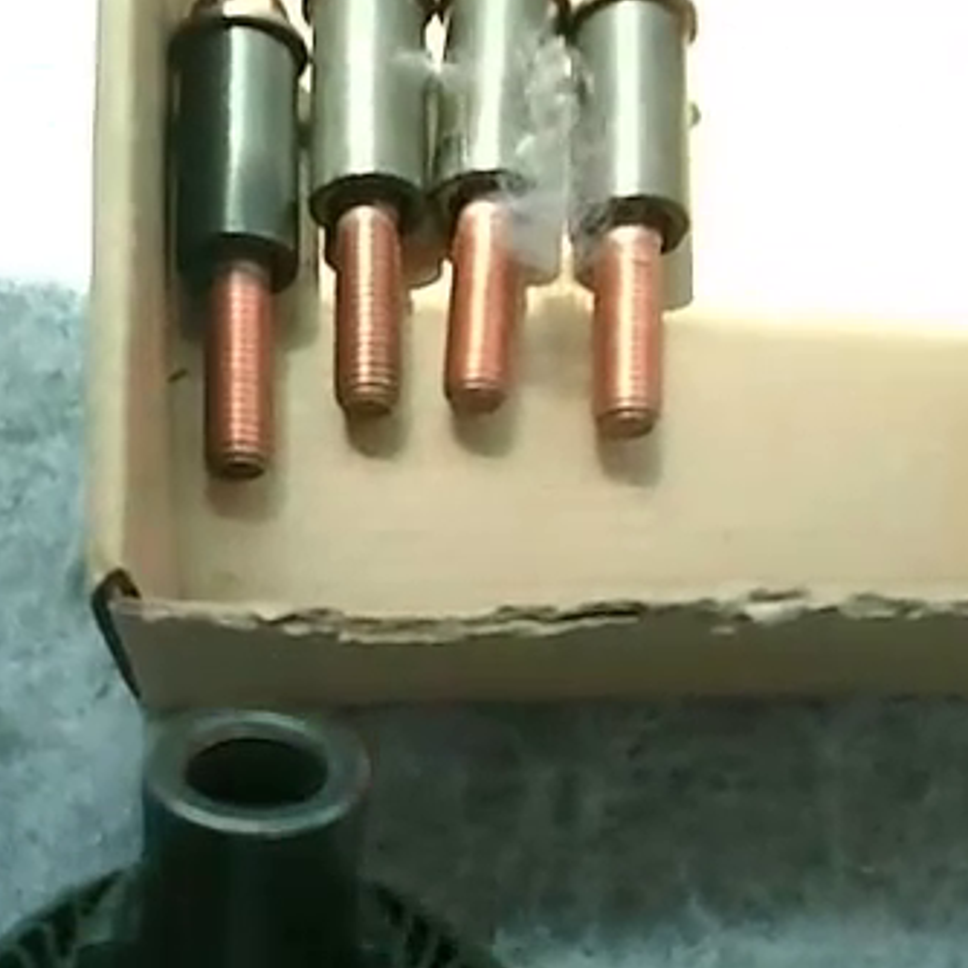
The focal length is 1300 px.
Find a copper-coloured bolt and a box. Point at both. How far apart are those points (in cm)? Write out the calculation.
Copper-coloured bolt: pixel (624, 268), depth ~ 18.8 cm
Box: pixel (923, 476), depth ~ 19.4 cm
Difference across the image ~ 5.4 cm
Depth difference = 19.4 - 18.8 = 0.6 cm
Distance = sqrt(difference across the image**2 + depth difference**2) = sqrt(5.4**2 + 0.6**2) = 5.4 cm
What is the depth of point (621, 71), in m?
0.19
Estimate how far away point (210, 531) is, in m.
0.19
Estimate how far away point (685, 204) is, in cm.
19.0
